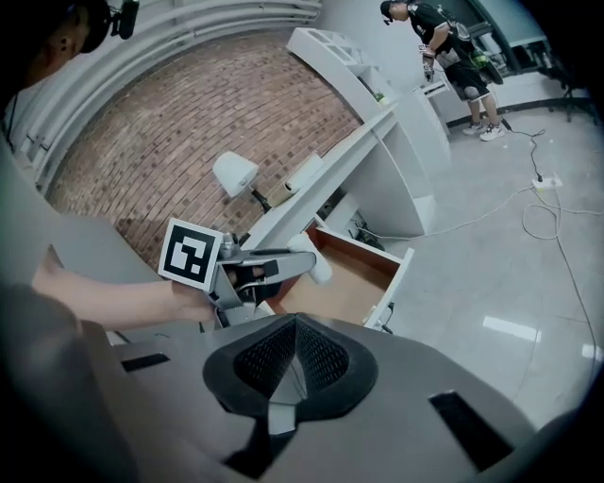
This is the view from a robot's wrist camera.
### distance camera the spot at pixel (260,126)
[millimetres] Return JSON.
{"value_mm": 823}

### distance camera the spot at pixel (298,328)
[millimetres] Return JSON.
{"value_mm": 95}

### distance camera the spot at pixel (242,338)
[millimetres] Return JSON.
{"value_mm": 65}

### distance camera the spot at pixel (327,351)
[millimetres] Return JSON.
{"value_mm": 69}

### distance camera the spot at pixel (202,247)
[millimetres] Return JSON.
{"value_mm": 132}

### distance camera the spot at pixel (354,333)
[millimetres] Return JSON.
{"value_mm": 76}

